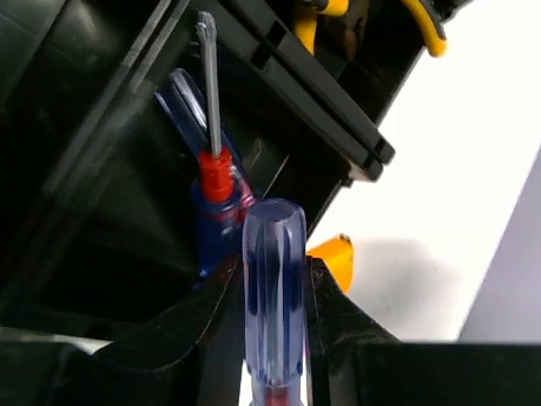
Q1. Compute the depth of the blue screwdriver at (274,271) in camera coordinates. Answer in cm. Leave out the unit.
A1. 13.4

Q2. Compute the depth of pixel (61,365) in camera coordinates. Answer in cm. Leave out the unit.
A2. 3.4

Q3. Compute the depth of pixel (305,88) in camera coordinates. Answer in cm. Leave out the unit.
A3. 18.0

